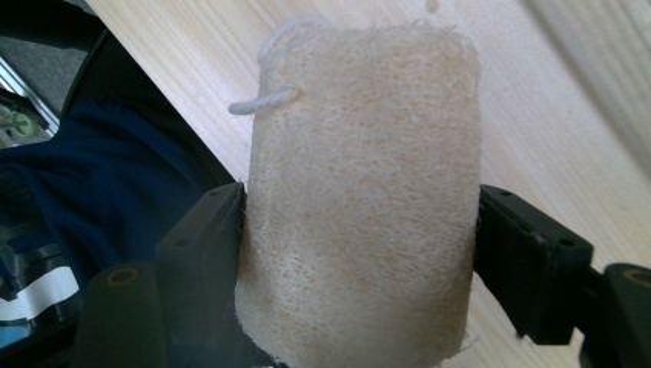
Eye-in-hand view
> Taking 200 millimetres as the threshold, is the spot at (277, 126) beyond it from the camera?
No.
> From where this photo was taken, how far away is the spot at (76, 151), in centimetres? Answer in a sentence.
The distance between the lens and the spot at (76, 151) is 29.9 centimetres.
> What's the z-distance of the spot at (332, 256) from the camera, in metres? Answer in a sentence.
In camera coordinates, the spot at (332, 256) has a depth of 0.062 metres.
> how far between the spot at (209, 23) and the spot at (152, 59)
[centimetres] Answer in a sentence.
A straight line from the spot at (209, 23) to the spot at (152, 59) would be 4.7 centimetres long.
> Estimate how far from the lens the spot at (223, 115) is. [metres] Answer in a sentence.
From the lens, the spot at (223, 115) is about 0.208 metres away.
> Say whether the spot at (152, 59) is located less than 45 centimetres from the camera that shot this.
Yes.
